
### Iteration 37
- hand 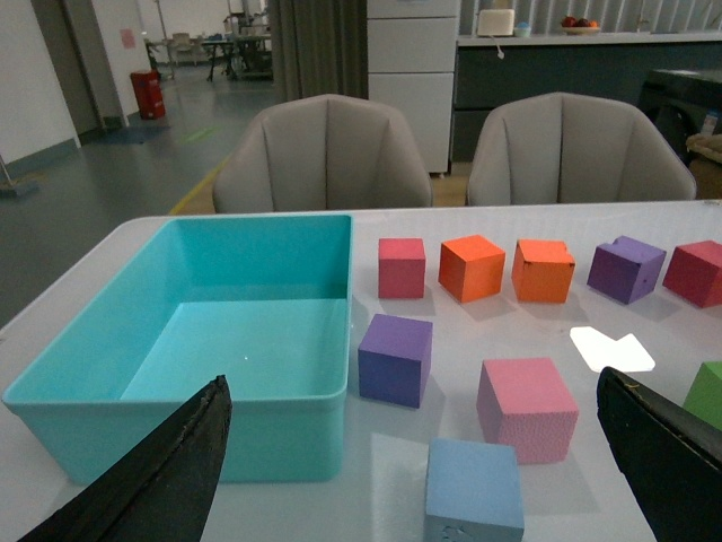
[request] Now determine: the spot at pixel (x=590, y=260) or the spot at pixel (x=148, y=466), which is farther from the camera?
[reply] the spot at pixel (x=590, y=260)
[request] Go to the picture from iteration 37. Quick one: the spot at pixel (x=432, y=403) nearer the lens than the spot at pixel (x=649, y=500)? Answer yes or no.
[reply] no

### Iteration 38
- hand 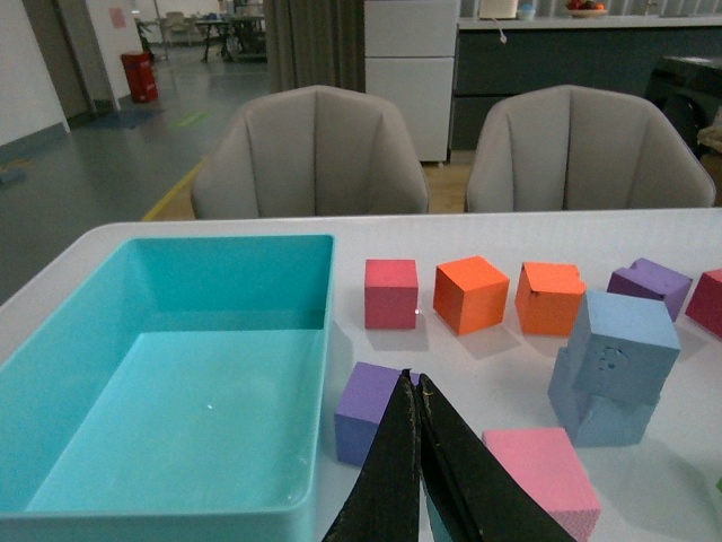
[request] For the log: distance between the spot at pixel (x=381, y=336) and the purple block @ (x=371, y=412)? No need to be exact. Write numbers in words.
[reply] eighteen centimetres

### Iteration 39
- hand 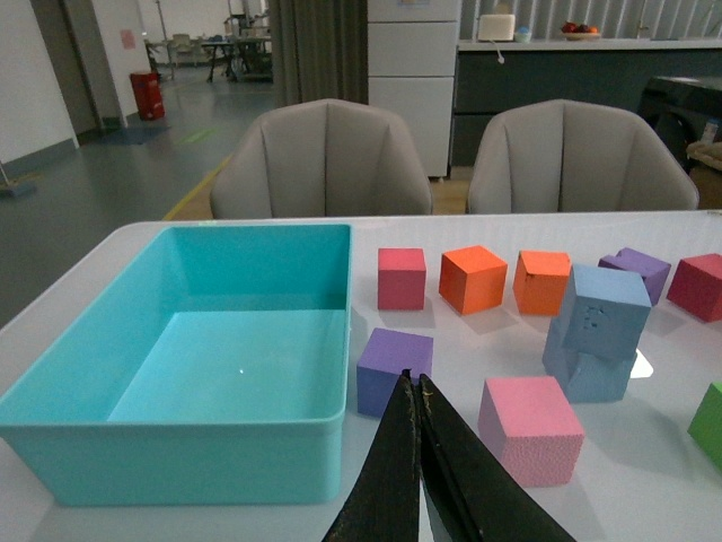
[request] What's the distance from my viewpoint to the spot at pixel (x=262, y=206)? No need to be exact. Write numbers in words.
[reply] one hundred three centimetres
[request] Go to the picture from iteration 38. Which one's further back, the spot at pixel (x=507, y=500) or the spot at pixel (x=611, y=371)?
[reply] the spot at pixel (x=611, y=371)
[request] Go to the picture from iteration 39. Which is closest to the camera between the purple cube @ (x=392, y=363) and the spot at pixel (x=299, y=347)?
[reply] the purple cube @ (x=392, y=363)
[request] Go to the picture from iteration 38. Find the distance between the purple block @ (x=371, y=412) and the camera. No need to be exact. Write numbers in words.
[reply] thirty-four centimetres
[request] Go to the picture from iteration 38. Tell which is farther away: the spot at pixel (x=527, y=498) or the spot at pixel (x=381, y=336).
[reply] the spot at pixel (x=381, y=336)
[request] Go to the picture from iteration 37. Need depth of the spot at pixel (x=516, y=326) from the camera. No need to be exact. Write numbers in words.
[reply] fifty-four centimetres
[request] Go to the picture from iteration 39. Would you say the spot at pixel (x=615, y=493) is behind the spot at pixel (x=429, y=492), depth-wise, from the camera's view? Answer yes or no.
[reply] yes
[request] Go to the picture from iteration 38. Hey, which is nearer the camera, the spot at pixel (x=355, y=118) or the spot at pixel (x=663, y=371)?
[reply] the spot at pixel (x=663, y=371)
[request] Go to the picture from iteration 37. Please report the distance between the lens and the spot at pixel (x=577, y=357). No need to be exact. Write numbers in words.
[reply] forty-nine centimetres
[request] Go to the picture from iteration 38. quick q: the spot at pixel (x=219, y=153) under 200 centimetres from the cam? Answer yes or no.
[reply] yes
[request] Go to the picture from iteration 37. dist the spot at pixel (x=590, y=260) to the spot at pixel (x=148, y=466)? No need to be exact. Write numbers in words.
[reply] seventy-one centimetres
